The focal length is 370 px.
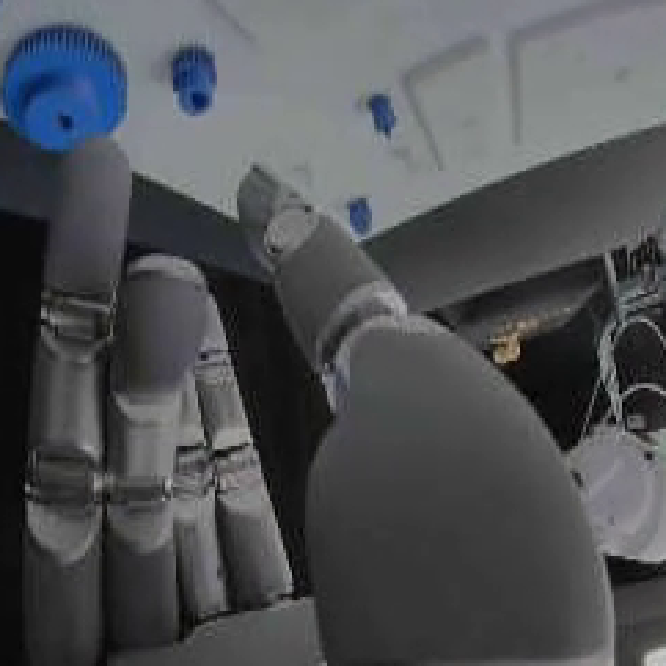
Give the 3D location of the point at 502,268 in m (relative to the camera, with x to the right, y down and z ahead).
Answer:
(0.295, -0.095, 0.619)

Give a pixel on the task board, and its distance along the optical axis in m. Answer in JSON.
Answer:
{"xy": [334, 6], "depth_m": 0.143}

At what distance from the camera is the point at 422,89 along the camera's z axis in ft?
0.67

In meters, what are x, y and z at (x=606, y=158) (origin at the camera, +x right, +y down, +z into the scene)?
(0.286, -0.152, 0.323)

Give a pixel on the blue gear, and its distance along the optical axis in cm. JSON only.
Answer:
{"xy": [64, 86], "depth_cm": 11.9}

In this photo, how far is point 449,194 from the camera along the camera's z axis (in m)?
0.33

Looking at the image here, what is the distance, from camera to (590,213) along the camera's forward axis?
0.45m

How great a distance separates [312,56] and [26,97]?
13.3cm

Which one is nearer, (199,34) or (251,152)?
(199,34)

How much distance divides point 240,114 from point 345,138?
0.07 metres

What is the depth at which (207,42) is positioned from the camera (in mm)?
144

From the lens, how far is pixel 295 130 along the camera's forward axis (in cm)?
21.6

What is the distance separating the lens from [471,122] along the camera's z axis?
23.9 centimetres

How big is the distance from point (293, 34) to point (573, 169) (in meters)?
0.33

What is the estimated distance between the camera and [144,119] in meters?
0.17

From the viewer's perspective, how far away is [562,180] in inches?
14.02

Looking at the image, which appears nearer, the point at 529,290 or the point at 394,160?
the point at 394,160

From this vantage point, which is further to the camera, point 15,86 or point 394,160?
point 394,160

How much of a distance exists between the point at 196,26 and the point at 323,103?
0.08m
